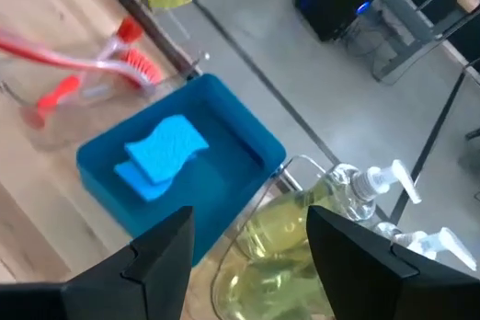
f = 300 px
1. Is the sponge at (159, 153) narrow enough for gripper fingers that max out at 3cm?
No.
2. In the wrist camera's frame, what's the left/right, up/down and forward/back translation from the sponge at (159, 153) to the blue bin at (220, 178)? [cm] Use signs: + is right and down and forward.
(8.0, 3.8, 7.5)
